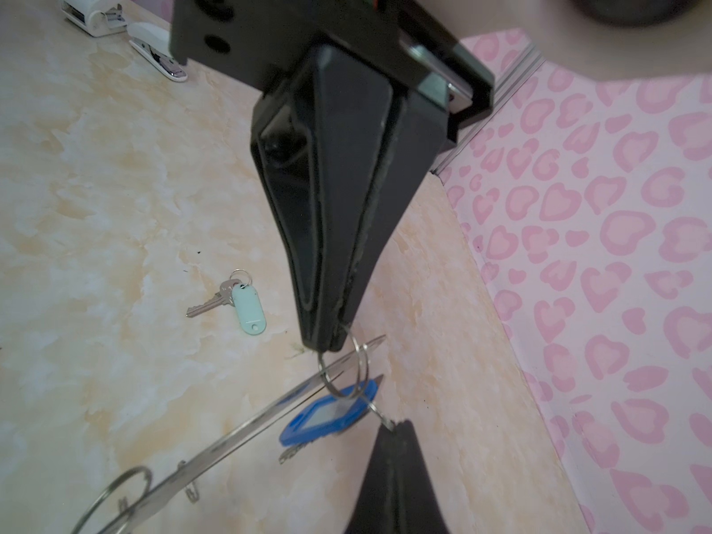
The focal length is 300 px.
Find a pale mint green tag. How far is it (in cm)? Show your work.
Pixel: (247, 301)
Edge pixels: (240, 284), (257, 334)
Apparent size = sqrt((257 - 240)**2 + (334 - 284)**2) = 53 px
Physical size ~ 4.7 cm
Distance from the camera = focal length * physical size / apparent size = 300 * 4.7 / 53 = 26.6 cm
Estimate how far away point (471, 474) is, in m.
0.342
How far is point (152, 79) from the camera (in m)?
0.344
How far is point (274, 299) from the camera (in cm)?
29.9
